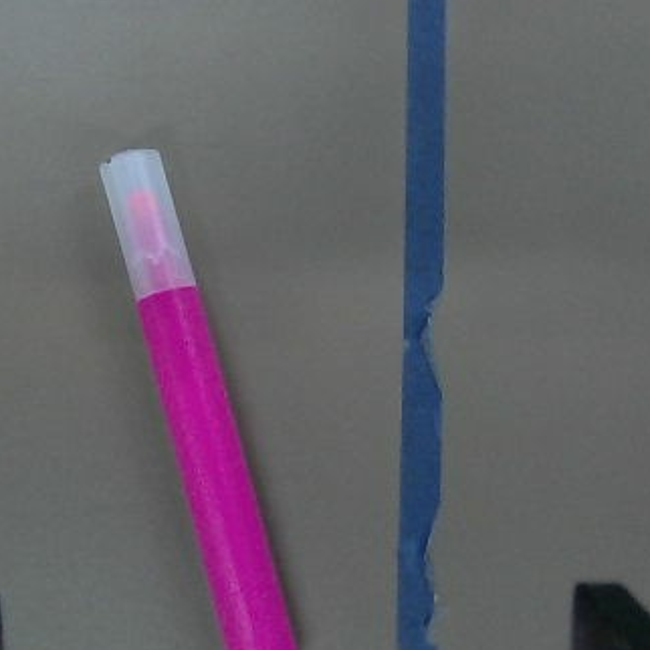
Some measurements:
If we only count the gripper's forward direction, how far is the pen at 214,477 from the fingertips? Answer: Approx. 5.9 cm
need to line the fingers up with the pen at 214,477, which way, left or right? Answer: Left
